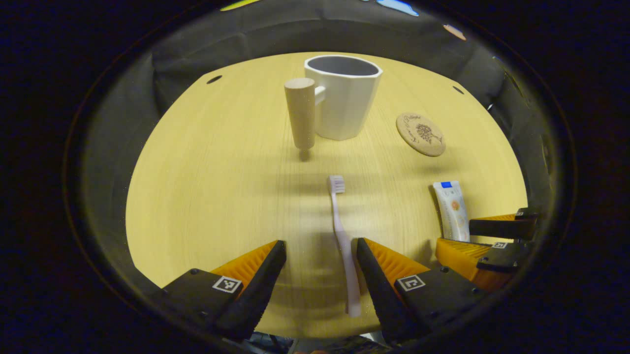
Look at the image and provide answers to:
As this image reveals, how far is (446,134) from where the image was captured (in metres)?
0.204

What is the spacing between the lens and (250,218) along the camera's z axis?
5.88 inches

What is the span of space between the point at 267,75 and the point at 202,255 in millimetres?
402

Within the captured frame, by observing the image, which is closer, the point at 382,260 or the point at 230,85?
the point at 382,260

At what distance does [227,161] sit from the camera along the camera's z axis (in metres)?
0.179

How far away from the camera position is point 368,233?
0.145m

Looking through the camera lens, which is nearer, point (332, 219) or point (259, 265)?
point (259, 265)

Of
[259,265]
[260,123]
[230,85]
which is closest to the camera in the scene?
[259,265]

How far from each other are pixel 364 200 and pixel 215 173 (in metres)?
0.183

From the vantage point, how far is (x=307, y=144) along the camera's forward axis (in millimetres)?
150

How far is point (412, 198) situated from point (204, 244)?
0.815 ft

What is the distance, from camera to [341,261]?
0.437ft

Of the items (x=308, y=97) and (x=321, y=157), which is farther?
(x=321, y=157)

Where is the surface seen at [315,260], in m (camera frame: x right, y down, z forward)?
(0.000, 0.088, 0.134)

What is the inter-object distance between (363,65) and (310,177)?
158 millimetres

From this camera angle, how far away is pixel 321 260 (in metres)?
0.134

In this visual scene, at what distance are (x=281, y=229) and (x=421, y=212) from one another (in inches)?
6.23

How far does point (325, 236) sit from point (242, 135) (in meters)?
0.180

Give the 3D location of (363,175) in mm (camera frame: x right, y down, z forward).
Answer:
(54, -6, 171)

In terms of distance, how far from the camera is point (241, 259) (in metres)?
0.098

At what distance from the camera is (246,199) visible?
15.8cm

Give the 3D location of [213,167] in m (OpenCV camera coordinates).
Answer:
(-0.134, -0.019, 0.174)

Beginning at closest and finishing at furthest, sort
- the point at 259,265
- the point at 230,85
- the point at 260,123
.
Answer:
the point at 259,265 → the point at 260,123 → the point at 230,85
